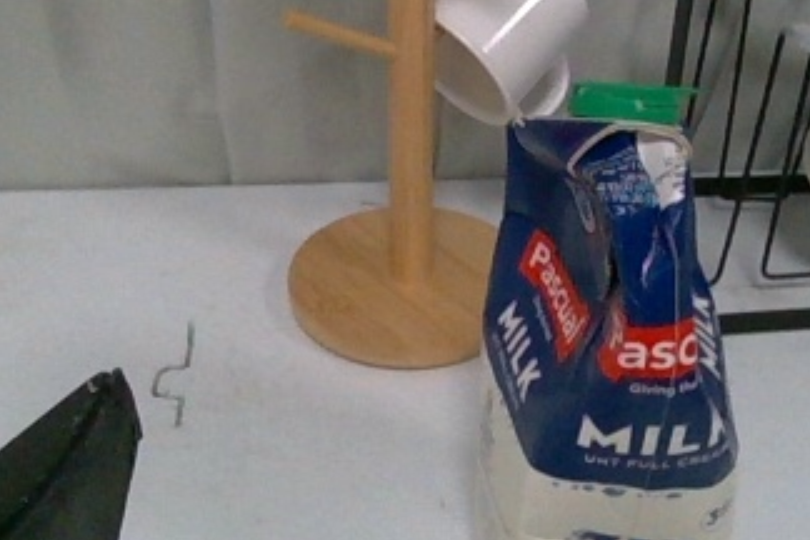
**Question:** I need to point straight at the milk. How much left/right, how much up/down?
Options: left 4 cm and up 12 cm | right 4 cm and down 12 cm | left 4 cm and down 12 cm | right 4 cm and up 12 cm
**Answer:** right 4 cm and down 12 cm

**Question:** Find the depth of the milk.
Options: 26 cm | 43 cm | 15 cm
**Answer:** 26 cm

